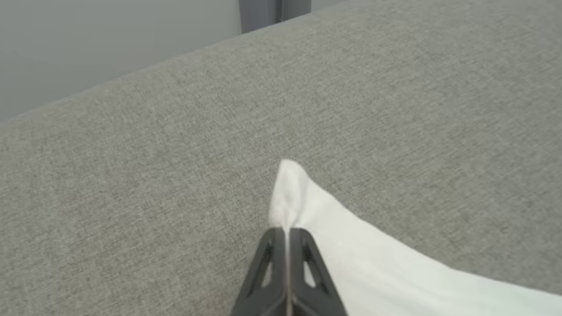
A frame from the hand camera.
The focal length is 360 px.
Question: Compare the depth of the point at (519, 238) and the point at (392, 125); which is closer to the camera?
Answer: The point at (519, 238) is the nearer one.

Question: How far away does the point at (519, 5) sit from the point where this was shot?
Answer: Depth: 0.250 m.

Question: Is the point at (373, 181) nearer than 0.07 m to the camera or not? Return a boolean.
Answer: false

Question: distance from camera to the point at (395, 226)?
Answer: Estimated at 0.138 m.

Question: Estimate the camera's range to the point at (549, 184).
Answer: The point at (549, 184) sits about 0.151 m away.

